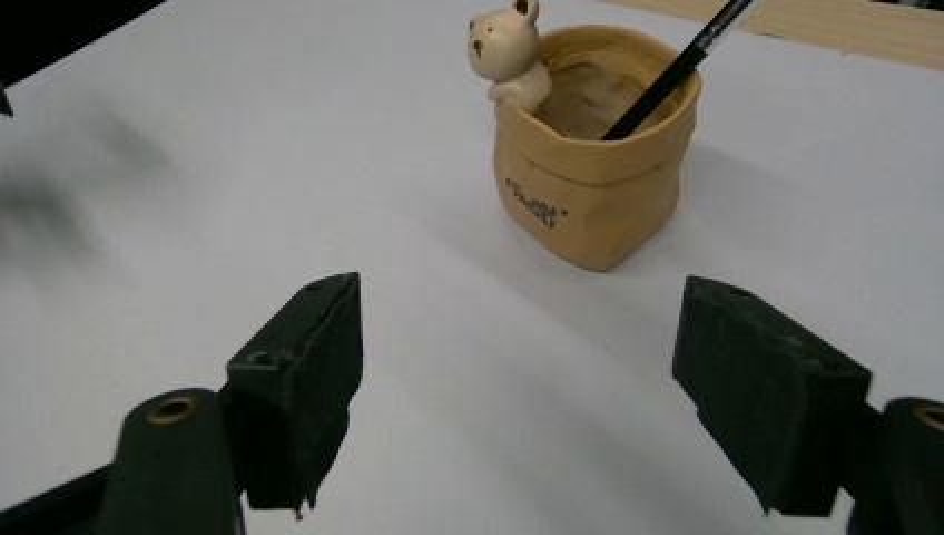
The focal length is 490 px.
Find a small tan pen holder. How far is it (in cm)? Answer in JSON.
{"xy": [595, 157], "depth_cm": 16.7}
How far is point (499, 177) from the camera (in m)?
0.23
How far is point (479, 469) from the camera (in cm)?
18.2
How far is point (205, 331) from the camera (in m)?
0.25
